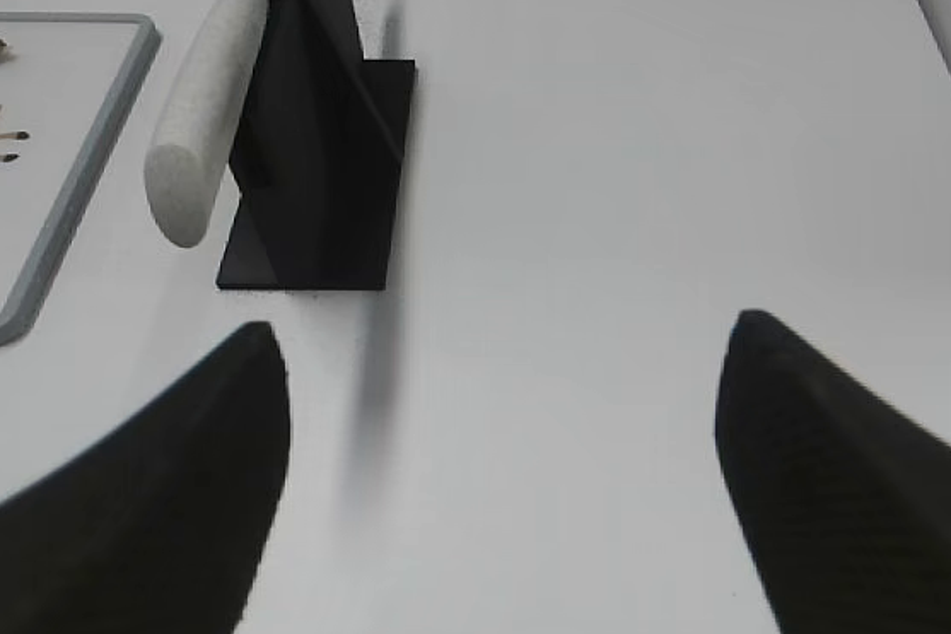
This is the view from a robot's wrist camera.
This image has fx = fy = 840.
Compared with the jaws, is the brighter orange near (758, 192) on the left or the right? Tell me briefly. I can't answer that: there isn't a brighter orange in the photo.
